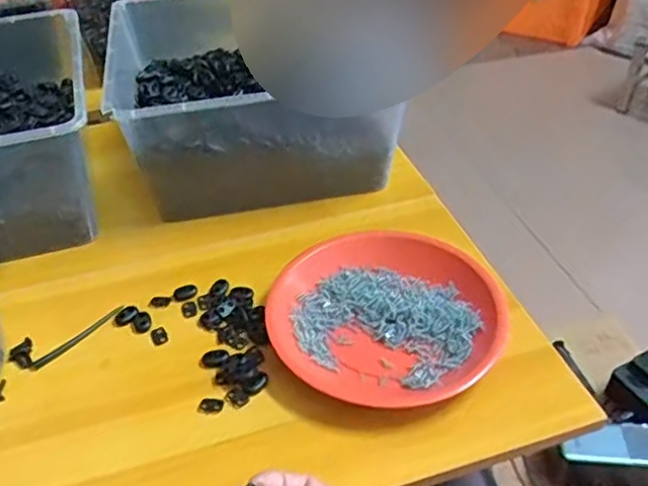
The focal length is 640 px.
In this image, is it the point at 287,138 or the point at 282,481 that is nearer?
the point at 282,481

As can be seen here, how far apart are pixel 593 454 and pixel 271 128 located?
493mm

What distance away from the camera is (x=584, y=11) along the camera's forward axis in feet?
7.41

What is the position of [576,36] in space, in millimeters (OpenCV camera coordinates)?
(904, -737, 2308)

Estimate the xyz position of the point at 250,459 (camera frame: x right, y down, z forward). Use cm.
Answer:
(-5.4, 16.0, 47.8)

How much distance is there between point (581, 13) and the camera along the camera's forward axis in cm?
225.6

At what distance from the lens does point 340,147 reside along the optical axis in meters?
0.67

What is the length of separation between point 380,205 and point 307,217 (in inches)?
3.11

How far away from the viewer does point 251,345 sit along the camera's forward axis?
54.1 centimetres

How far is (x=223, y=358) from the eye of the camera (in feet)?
1.75

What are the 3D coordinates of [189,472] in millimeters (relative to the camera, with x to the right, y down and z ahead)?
(-99, 169, 475)

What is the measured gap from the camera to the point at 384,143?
68.1 cm

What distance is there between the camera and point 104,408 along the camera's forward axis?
1.671 ft

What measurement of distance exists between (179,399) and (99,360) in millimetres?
85

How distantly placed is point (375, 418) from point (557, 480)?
0.36m

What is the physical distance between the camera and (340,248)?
59.8 cm

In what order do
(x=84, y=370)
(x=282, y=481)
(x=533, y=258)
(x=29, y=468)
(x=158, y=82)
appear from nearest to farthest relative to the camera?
(x=282, y=481) → (x=29, y=468) → (x=84, y=370) → (x=158, y=82) → (x=533, y=258)

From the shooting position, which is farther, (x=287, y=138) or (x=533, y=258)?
(x=533, y=258)

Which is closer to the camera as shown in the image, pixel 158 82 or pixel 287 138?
pixel 287 138

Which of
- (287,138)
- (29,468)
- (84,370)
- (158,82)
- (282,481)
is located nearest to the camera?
(282,481)

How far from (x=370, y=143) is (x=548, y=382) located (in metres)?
0.30

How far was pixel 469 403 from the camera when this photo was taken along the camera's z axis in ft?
1.61

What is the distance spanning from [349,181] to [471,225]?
1044 millimetres
